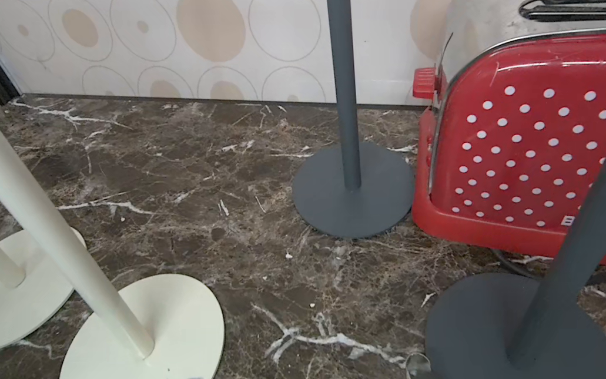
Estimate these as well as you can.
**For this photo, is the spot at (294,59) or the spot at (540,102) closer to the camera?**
The spot at (540,102) is closer.

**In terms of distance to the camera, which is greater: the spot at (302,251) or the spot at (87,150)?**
Probably the spot at (87,150).

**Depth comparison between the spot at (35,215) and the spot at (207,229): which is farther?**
The farther one is the spot at (207,229).

